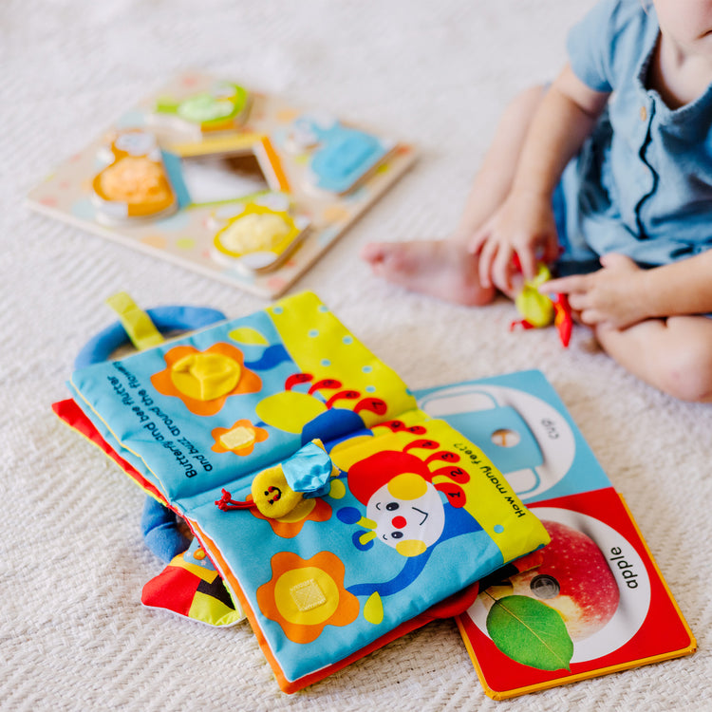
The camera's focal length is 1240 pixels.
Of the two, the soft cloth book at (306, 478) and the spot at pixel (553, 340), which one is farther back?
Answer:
The spot at pixel (553, 340).
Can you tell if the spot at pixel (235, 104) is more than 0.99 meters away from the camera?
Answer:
Yep.
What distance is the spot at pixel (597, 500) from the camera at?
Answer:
Around 96.2 centimeters.
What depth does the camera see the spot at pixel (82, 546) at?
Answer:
Around 93.1 centimeters.
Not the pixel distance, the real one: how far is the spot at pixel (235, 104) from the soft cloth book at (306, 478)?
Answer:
Around 56.7 centimeters.
